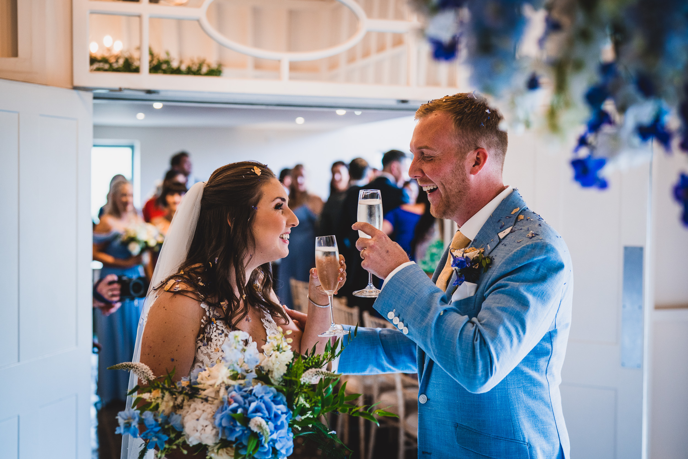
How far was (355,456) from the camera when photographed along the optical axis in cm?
390

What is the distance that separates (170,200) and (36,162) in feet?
10.3

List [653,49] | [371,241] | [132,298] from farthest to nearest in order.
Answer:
[132,298] → [371,241] → [653,49]

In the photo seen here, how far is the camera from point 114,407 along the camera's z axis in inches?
193

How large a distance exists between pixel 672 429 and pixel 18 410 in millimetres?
3671

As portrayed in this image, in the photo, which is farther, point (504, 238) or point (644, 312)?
point (644, 312)

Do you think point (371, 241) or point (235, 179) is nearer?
point (371, 241)

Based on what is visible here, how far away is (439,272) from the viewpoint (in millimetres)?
1934

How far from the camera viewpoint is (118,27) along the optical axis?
3129 mm

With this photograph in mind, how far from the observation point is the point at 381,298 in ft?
5.00

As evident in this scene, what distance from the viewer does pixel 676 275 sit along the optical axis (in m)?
3.24

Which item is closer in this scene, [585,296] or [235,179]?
[235,179]

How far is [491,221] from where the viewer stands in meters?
1.71

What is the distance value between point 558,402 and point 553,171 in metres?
2.07

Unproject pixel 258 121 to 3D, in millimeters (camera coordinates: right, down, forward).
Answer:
(-1346, -1713, 8203)

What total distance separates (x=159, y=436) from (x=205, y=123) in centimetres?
902

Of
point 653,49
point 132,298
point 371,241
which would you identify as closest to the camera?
point 653,49

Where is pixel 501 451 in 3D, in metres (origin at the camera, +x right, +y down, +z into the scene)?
(0.46, 0.65, 1.52)

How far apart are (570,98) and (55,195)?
292 centimetres

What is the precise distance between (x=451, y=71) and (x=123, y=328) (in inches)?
145

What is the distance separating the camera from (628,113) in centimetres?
62

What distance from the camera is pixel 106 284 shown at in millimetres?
4613

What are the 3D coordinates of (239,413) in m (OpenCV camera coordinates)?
(-0.22, 0.38, 1.08)
